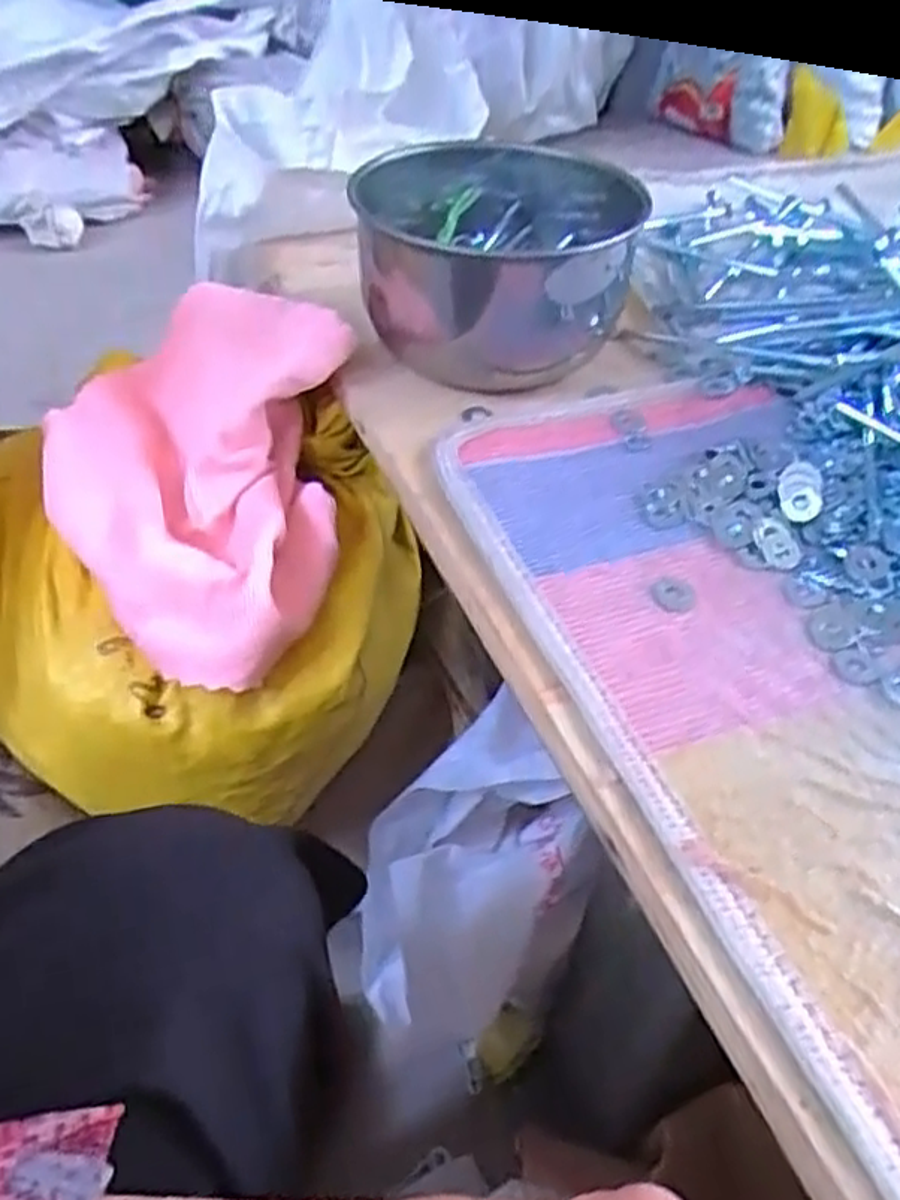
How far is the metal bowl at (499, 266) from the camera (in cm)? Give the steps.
Edge pixels: (348, 201), (652, 201)
Actual span ≈ 19.6 cm
Span in the image = 652 - 348 = 304 px
Focal length ≈ 940 px
Depth = focal length × actual span / span in the image = 940 × 19.6 / 304 = 60.6 cm
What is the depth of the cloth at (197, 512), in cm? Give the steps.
Edge pixels: (205, 284), (205, 690)
Actual span ≈ 23.3 cm
Span in the image = 690 - 284 = 406 px
Depth = focal length × actual span / span in the image = 940 × 23.3 / 406 = 53.9 cm
